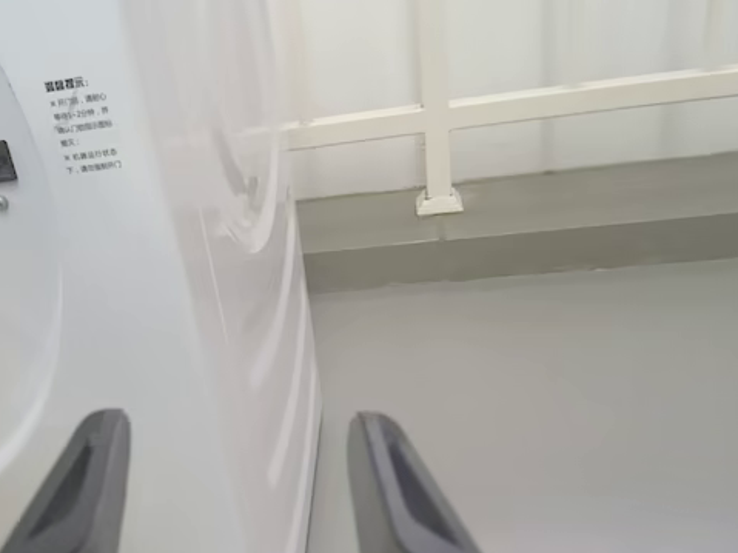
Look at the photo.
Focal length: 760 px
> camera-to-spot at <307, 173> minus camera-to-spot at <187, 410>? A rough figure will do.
96 centimetres
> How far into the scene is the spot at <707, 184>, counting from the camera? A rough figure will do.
132 centimetres
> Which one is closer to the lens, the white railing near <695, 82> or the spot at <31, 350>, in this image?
The spot at <31, 350>
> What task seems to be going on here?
The gripper is up close to a white front-loading machine, perhaps to work its door, but it isn't holding anything visible and the exact task isn't clear.
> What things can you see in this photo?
A white machine with printed Chinese text, a white railing on a grey ledge, a grey floor or wall surface, and two grey gripper fingers.
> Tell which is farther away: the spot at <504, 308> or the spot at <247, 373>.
The spot at <504, 308>
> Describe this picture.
A gripper with two grey fingers is in front of a white machine with Chinese text on its front, next to a plain grey surface and a pale railing.
